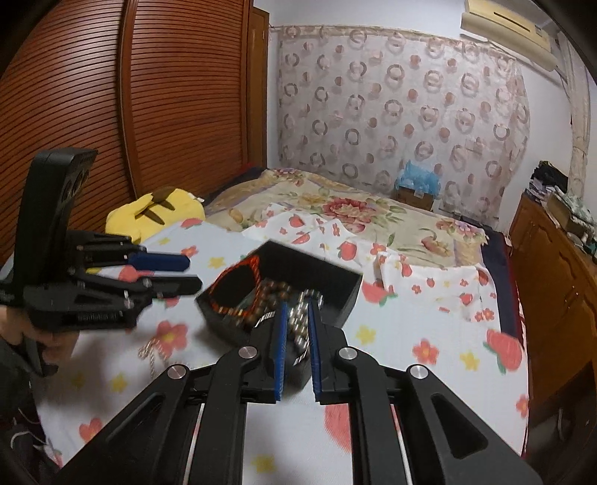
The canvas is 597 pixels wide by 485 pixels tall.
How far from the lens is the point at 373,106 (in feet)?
5.114

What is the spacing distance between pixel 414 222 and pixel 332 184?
55.1cm

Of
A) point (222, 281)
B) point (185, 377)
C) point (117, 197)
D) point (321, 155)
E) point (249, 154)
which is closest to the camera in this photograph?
point (185, 377)

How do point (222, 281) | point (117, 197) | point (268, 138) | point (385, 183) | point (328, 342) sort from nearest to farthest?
1. point (328, 342)
2. point (222, 281)
3. point (117, 197)
4. point (385, 183)
5. point (268, 138)

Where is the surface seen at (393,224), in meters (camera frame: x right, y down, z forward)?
(0.460, -0.134, 1.034)

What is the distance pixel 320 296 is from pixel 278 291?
0.174 ft

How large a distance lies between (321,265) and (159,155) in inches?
35.60

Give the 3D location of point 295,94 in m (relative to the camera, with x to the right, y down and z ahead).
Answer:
(-0.018, -1.477, 1.793)

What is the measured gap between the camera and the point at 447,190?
62.55 inches

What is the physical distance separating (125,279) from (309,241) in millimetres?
551

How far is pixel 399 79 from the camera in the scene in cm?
132.0

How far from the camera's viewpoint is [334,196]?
1.256 metres

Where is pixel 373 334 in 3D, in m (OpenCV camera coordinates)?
(0.087, 0.095, 0.243)

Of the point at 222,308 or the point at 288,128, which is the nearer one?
the point at 222,308

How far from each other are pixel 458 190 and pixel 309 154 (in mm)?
1420

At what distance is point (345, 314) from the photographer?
0.732 ft

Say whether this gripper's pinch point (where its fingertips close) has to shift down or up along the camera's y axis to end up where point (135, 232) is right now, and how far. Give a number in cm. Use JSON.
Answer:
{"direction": "up", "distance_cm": 9.3}

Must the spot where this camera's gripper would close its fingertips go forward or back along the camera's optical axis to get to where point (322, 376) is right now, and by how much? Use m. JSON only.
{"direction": "back", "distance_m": 0.060}

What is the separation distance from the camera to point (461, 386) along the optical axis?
0.172 meters

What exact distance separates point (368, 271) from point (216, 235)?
0.488m

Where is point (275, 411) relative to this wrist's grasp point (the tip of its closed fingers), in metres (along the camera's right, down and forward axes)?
(-0.021, 0.109, 0.044)

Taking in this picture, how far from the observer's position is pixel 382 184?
1903 mm

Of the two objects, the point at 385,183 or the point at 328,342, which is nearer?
the point at 328,342

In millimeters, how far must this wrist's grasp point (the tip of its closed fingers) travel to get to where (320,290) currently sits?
152

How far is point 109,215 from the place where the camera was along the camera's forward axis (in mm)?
533

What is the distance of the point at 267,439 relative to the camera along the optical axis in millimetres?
150

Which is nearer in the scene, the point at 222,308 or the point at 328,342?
the point at 328,342
